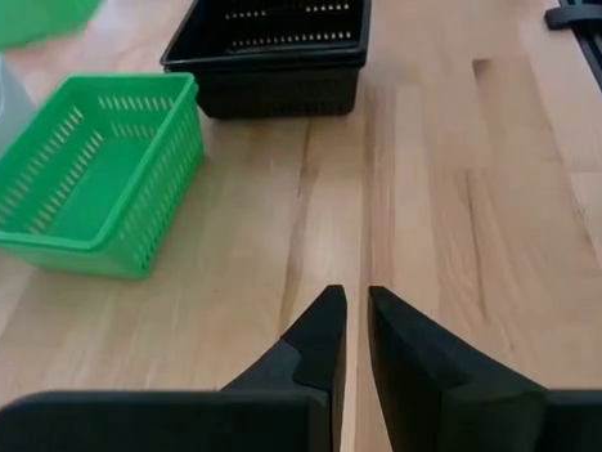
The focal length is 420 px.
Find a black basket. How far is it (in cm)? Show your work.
Position in the image: (304, 71)
Opposite edges: (162, 59), (364, 59)
Span in the image = 364 - 162 = 202 px
Real span ≈ 15.8 cm
Depth = focal length · real span / span in the image = 420 · 15.8 / 202 = 32.9 cm
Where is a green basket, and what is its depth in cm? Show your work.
Position in the image: (72, 204)
Opposite edges: (22, 132), (177, 203)
Span in the image = √((177 - 22)² + (203 - 132)²) = 170 px
Real span ≈ 12.0 cm
Depth = focal length · real span / span in the image = 420 · 12.0 / 170 = 29.6 cm
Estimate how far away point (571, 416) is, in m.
0.035
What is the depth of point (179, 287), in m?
0.283
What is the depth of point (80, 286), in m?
0.293
